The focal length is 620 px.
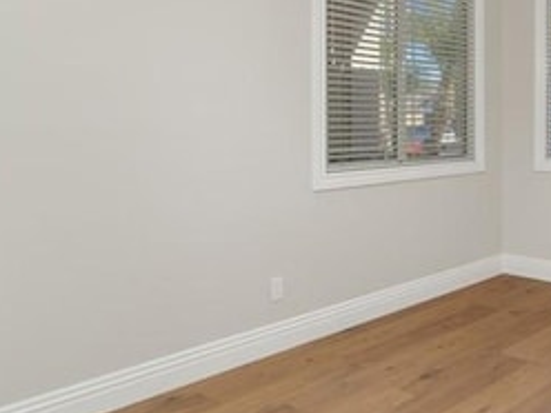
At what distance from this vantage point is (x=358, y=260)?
381cm

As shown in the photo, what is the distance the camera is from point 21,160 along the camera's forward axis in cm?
267

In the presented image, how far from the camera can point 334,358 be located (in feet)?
11.0

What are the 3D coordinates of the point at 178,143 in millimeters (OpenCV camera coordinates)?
(-410, -306, 3043)

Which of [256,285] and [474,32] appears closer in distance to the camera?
[256,285]

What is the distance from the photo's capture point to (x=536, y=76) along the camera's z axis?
4.26m

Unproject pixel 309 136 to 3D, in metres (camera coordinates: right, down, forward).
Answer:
(0.21, -0.39, 3.48)

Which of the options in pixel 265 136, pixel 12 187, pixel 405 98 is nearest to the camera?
pixel 12 187

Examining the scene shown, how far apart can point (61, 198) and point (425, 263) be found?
2339 mm

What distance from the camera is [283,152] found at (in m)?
3.39

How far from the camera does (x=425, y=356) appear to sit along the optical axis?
3276 mm

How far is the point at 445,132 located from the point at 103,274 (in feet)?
8.09

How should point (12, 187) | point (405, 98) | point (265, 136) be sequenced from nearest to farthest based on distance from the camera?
1. point (12, 187)
2. point (265, 136)
3. point (405, 98)

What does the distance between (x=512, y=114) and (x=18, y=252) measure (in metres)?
3.37

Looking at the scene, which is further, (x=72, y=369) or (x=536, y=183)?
(x=536, y=183)

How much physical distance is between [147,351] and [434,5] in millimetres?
2763

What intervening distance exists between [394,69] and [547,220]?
5.52ft

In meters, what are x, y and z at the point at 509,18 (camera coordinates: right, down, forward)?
(1.79, -1.44, 4.40)

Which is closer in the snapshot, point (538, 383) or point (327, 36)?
point (538, 383)

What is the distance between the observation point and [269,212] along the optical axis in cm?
339

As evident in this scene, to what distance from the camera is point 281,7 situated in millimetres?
3268

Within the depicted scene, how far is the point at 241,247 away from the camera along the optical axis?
3.31 meters

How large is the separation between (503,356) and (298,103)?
5.66 ft
